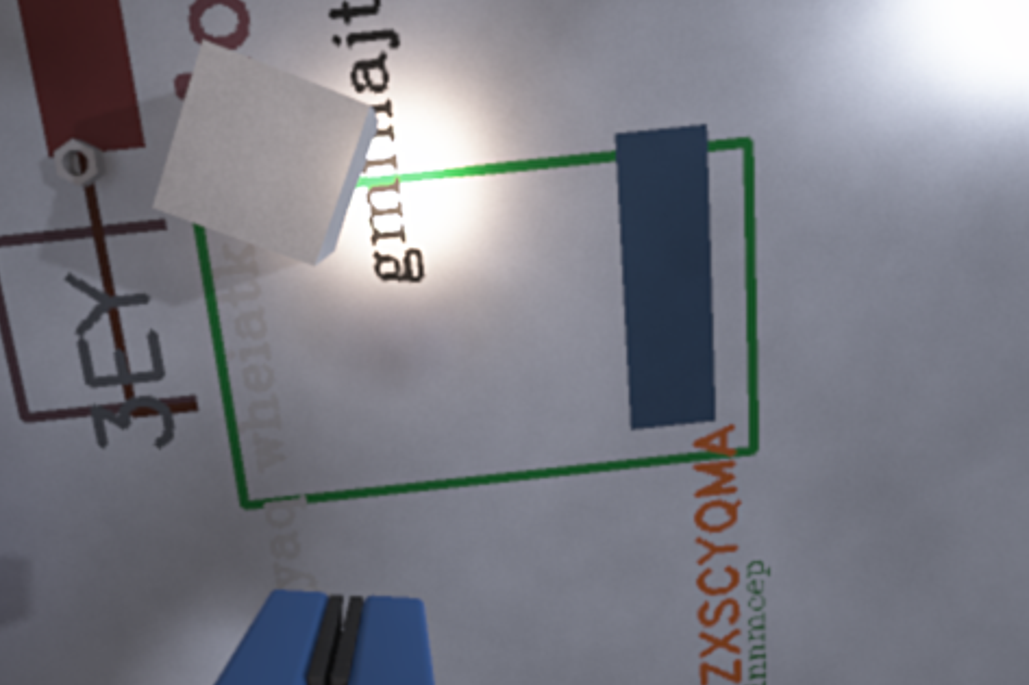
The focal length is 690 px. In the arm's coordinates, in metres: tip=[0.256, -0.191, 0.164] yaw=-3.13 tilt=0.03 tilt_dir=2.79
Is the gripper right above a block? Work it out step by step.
Block: at (266, 155)
Spot straight below the gripper: (378, 437)
Offset right in the image ≈ -0.024 m
Offset up in the image ≈ 0.072 m
Image right, in the arm's axes = (cos(yaw), sin(yaw)) = (cos(-3.13), sin(-3.13)) = (-1.000, -0.012)
Image up, in the arm's axes = (-sin(yaw), cos(yaw)) = (0.012, -1.000)
Move = offset right × image right + offset up × image up = -0.024 × (-1.000, -0.012) + 0.072 × (0.012, -1.000) = (0.025, -0.072) m
Goal = tip + move = (0.256, -0.191) + (0.025, -0.072) = (0.281, -0.263) m
Length of the move = √(0.025² + (-0.072)²) = 0.076 m
Lined up (within 0.02 m)? 0.076 ≥ 0.02, so no
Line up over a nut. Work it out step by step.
Nut: at (66, 164)
Spot straight below the gripper: (378, 437)
Offset right in the image ≈ -0.079 m
Offset up in the image ≈ 0.068 m
Image right, in the arm's axes = (cos(yaw), sin(yaw)) = (cos(-3.13), sin(-3.13)) = (-1.000, -0.012)
Image up, in the arm's axes = (-sin(yaw), cos(yaw)) = (0.012, -1.000)
Move = offset right × image right + offset up × image up = -0.079 × (-1.000, -0.012) + 0.068 × (0.012, -1.000) = (0.080, -0.067) m
Goal = tip + move = (0.256, -0.191) + (0.080, -0.067) = (0.336, -0.258) m
Length of the move = √(0.080² + (-0.067)²) = 0.104 m
Already lined up (within 0.02 m)? 0.104 ≥ 0.02, so no
